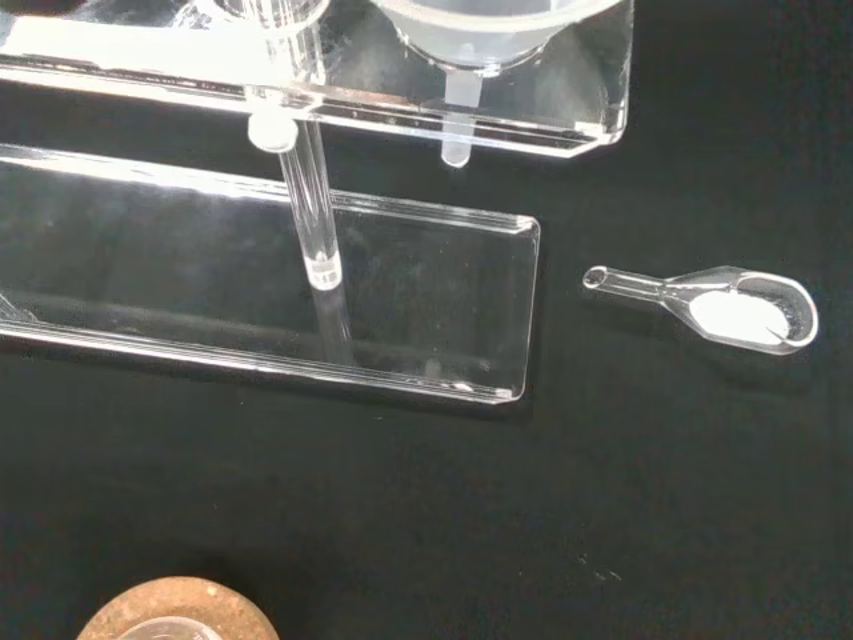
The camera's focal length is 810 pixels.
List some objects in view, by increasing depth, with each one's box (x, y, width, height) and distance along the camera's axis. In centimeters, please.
- glass weighing funnel: [584, 267, 234, 89]; 37.9 cm
- clear acrylic rack: [0, 0, 633, 404]; 38.5 cm

